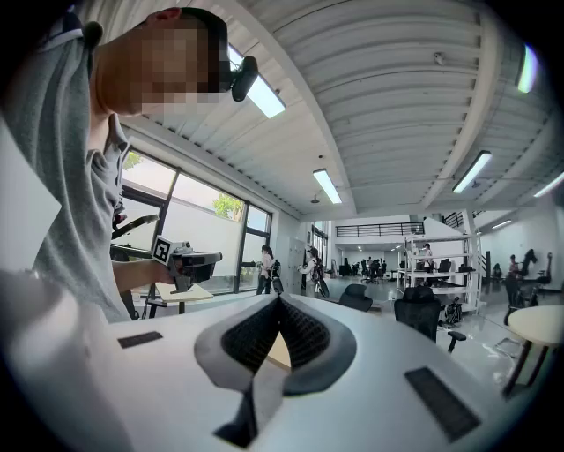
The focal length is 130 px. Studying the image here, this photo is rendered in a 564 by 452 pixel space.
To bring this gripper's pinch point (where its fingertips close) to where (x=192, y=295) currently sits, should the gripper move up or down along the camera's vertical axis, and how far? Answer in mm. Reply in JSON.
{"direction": "down", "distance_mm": 736}

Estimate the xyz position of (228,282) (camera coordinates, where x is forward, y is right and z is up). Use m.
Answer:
(2.718, -1.145, -1.187)

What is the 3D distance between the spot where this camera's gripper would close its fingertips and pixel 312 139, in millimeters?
2024

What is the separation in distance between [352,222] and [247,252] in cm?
437.6

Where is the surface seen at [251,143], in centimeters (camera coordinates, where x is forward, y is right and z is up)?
(177.3, -43.5, 127.8)

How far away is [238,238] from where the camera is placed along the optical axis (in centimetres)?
297.9

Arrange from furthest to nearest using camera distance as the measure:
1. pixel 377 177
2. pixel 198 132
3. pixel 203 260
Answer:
pixel 377 177
pixel 198 132
pixel 203 260

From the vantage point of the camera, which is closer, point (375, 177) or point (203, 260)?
point (203, 260)

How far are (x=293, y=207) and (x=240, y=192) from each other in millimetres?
1911

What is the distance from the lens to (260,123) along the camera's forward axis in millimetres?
1423

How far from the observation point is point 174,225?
1.914 m

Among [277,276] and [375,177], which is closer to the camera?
[375,177]

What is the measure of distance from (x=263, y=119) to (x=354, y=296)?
2449mm

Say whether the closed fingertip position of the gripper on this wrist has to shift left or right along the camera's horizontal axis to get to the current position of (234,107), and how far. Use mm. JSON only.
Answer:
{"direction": "left", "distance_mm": 528}

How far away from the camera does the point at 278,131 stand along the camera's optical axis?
155.1 cm

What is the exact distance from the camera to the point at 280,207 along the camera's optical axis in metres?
3.647

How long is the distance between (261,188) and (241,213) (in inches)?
29.63

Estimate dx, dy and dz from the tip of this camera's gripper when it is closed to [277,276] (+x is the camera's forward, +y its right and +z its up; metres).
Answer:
(2.729, -0.071, -0.995)

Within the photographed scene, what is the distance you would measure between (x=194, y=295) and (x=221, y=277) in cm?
128.6

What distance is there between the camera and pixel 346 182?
85.68 inches

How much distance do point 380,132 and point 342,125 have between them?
1.714ft

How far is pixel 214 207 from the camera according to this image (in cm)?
253.7

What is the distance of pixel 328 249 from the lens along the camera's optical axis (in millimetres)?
4886

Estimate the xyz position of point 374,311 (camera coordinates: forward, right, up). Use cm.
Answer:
(243.1, 218.7, -190.6)

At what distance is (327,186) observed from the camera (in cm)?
213.4

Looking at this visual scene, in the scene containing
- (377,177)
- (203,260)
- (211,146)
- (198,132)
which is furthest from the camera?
(377,177)

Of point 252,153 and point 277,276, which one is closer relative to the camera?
point 252,153
